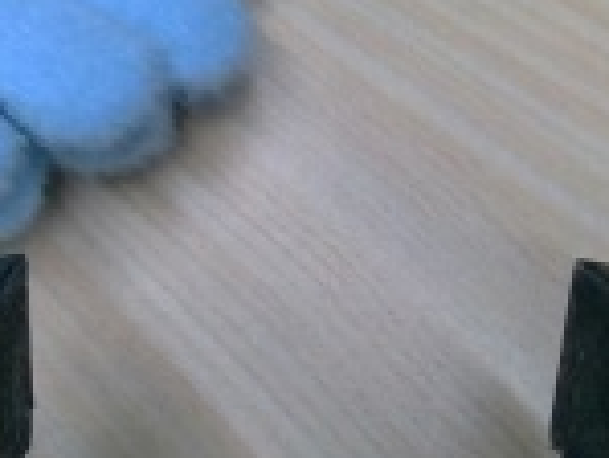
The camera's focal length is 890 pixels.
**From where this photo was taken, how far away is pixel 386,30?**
~14.7 centimetres

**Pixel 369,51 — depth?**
~14.4 centimetres

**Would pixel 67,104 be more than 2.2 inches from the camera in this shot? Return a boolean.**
true

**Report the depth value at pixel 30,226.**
~12.7 centimetres

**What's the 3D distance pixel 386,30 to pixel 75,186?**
~5.6 centimetres

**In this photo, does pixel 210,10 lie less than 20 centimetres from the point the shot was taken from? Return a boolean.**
true

